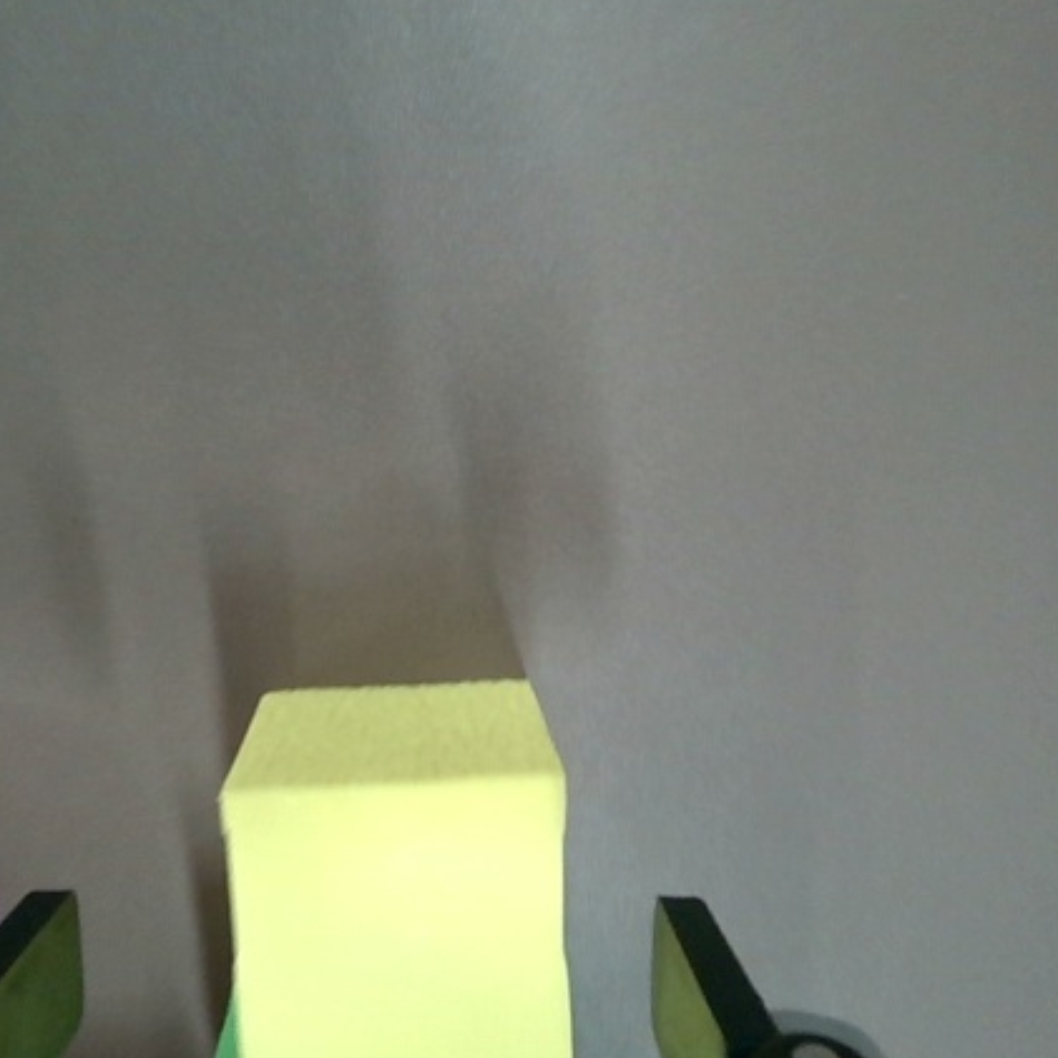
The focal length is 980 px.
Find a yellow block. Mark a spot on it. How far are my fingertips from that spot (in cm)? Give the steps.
Where the fingertips would meet: pixel (366, 951), depth ≈ 16.4 cm
Yellow block: pixel (395, 812), depth ≈ 15.4 cm
Forward = object depth - fingertip depth = 15.4 - 16.4 = -1.0 cm
Right of the fingertips ≈ 0.5 cm
Down from the fingertips ≈ -2.6 cm
Straight-line distance = sqrt(forward^2 + right^2 + down^2) = sqrt((-1.0)^2 + 0.5^2 + (-2.6)^2) = 2.8 cm
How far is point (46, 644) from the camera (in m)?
0.218
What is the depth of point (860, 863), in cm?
23.3
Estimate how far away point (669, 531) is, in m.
0.218
